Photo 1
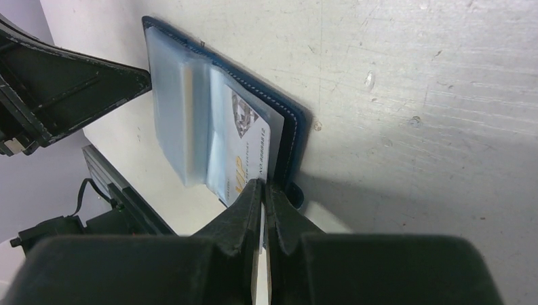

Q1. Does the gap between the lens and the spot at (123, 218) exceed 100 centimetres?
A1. nope

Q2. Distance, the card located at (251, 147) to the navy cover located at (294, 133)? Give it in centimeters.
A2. 2.5

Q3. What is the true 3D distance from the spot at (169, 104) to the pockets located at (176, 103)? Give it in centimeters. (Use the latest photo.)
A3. 1.4

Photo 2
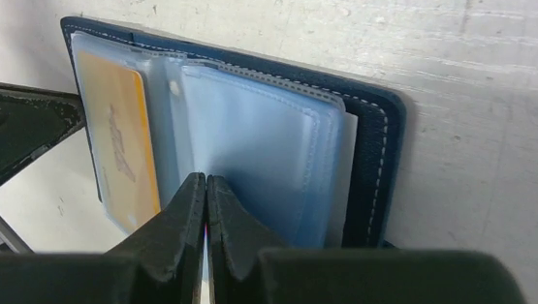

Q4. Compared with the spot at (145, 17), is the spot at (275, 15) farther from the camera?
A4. nope

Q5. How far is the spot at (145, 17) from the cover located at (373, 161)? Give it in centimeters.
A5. 9.7

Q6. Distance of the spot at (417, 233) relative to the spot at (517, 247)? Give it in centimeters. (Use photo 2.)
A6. 2.2

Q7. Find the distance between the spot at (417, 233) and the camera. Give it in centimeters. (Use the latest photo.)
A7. 11.4

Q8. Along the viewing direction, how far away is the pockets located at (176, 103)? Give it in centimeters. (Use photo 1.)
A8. 19.1

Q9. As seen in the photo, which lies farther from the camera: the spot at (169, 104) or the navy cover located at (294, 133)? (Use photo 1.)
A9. spot at (169, 104)

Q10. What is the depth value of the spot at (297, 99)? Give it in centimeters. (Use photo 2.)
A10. 11.0

